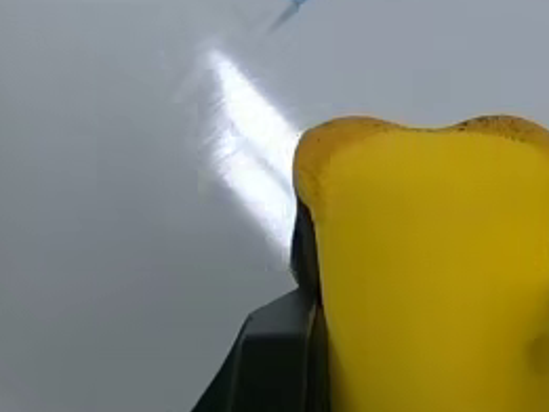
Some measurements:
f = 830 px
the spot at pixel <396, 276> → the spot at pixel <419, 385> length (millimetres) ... 13
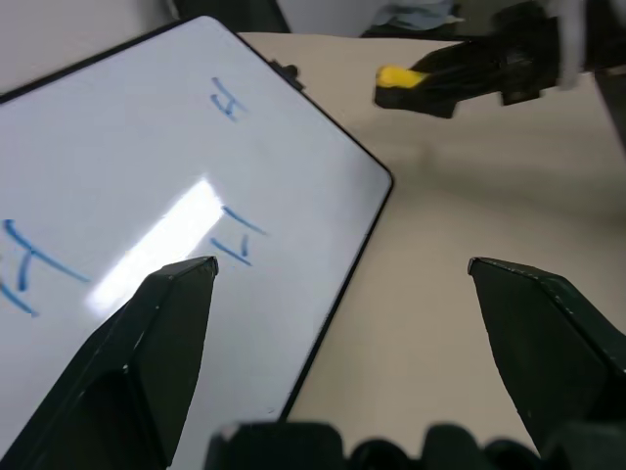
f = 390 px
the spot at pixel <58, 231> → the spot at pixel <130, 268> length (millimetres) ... 33
